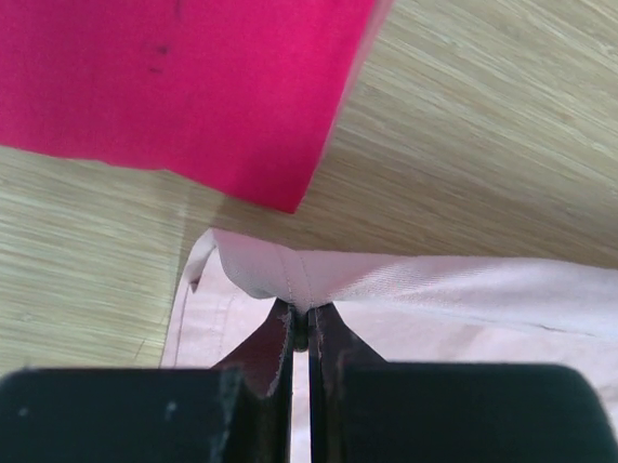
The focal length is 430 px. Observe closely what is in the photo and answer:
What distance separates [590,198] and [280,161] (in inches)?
8.90

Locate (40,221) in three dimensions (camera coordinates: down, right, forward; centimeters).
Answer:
(-0.5, -13.9, 22.0)

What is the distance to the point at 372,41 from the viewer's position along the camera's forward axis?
0.746ft

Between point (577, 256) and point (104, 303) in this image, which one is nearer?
point (104, 303)

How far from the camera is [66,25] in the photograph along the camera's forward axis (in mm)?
174

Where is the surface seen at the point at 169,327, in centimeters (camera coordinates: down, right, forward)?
(5.7, -8.2, 25.0)

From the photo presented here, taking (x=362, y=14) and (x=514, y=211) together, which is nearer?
(x=362, y=14)

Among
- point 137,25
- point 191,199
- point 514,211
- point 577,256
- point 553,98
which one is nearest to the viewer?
point 137,25

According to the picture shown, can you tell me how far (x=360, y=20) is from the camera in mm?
188

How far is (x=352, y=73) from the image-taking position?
23.1 cm

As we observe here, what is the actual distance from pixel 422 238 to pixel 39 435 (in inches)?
10.21

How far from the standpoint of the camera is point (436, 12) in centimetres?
23.0

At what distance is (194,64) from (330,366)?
151 mm

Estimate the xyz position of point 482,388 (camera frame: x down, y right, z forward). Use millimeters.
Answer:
(12, 14, 32)

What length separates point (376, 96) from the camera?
0.778ft

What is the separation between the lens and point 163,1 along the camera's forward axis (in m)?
0.174

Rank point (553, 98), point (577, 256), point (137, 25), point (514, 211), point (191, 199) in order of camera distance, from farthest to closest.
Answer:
point (577, 256), point (514, 211), point (553, 98), point (191, 199), point (137, 25)

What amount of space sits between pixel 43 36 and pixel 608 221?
0.356 m

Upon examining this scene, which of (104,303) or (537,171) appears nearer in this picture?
(104,303)

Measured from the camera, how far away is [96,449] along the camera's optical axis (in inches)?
1.17

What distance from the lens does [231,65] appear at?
0.608ft

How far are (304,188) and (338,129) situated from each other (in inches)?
1.70

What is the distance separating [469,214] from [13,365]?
11.37 inches
